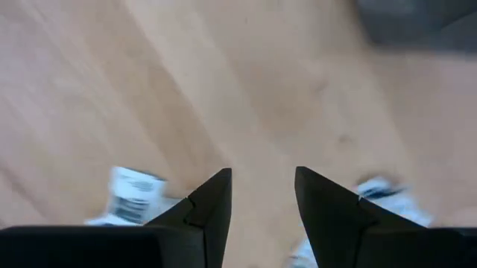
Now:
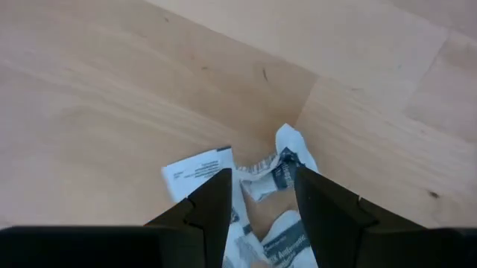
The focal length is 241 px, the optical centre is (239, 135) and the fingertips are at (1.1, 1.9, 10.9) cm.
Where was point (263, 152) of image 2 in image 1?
[182, 193]
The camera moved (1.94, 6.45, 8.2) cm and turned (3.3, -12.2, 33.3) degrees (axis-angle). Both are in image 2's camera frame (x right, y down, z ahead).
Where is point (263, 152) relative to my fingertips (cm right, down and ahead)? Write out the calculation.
Same point in image 1: (182, 193)
Lens distortion: small
With the camera's turn undone = (182, 193) rotated by (-3.3, 12.2, -33.3) degrees = (276, 214)
Disparity in y = 214 − 152 = 62 px
Pixels from centre = 214 − 135 = 79 px
Depth = (focal length × move down − pixels from centre × move ahead) / disparity = (241 × 6.45 − 79 × 8.2) / 62 = (1554.45 − 647.8) / 62 = 906.65 / 62 = 14.6 cm
Right of the camera = (x − centre x) × depth / focal length = (263 − 239) × 14.6 / 241 = 1.5 cm
Down from the camera = (y − centre y) × depth / focal length = (152 − 135) × 14.6 / 241 = 1.0 cm
From the fingertips = (right, down, depth) − fingertips = (1.5, 1.0, 14.6) − (1.1, 1.9, 10.9) = (0.4, -0.9, 3.7) cm
Is that point where the fingertips would close? no
